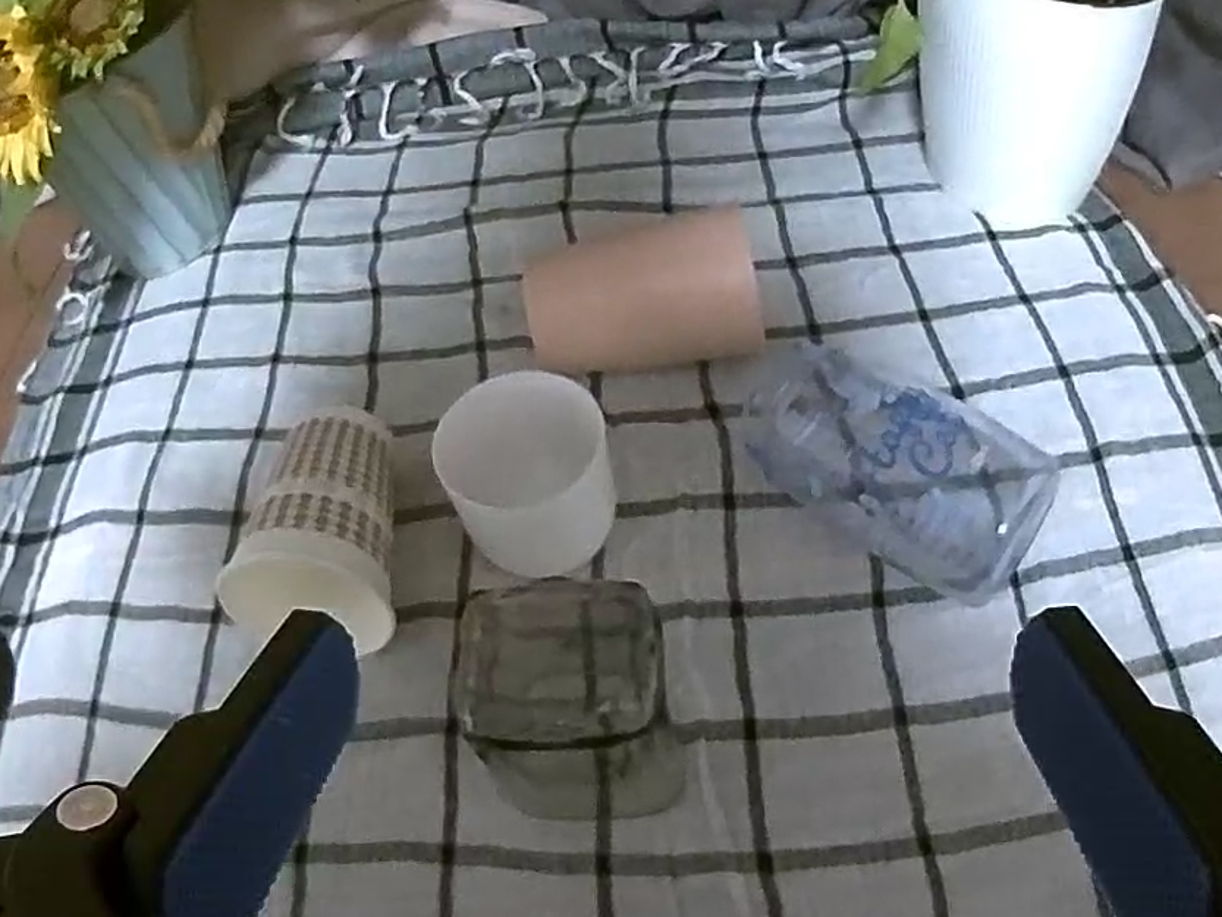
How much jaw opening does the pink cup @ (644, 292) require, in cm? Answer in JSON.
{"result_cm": 6.8}

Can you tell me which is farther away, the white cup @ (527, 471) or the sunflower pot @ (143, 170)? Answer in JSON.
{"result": "sunflower pot"}

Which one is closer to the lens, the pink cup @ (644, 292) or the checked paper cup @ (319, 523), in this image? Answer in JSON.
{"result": "checked paper cup"}

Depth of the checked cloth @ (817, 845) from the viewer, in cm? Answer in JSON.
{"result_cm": 28.8}

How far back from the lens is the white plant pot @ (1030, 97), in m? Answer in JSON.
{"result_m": 0.438}

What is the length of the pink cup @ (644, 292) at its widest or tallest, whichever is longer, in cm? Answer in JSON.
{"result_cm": 10.7}

